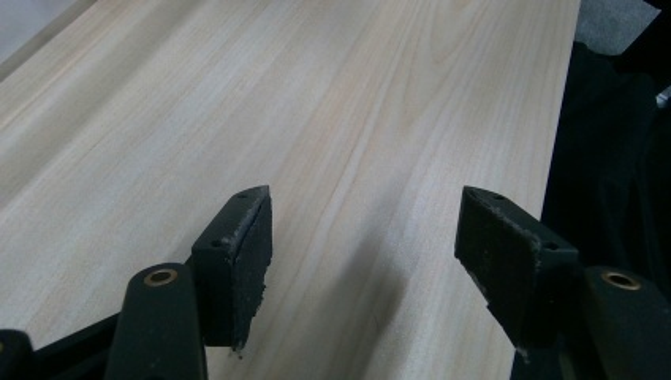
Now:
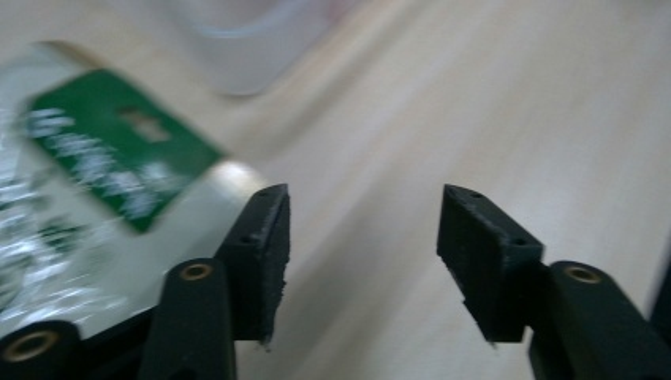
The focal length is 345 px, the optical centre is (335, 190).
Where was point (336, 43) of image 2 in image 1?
[33, 83]
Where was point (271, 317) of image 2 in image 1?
on the gripper
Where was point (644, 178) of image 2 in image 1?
hidden
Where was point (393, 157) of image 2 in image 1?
[133, 260]
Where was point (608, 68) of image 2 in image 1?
[437, 75]
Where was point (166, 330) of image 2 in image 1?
on the gripper
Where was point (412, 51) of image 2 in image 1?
[167, 82]
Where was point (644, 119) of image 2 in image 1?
[482, 136]
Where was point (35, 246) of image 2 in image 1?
out of view
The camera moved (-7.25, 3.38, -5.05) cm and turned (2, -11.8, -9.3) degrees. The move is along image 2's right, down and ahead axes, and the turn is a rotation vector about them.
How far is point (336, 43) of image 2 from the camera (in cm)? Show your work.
Match in image 1: (33, 83)
Lens distortion: small
Without the rotation = (33, 83) rotated by (-2, 11.8, 9.3) degrees = (159, 74)
Disparity in x = 159 - 336 = -177 px
Pixels from centre = 159 - 335 = -176 px
Depth = (focal length * move right - pixels from centre * move ahead) / disparity = (345 * (-7.25) - (-176) * (-5.05)) / (-177) = (-2501.25 - 888.8) / (-177) = -3390.05 / (-177) = 19.2 cm
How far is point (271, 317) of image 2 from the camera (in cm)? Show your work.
Match in image 1: it moves with the camera, so can't triangulate
Depth by eye: about 7.9 cm
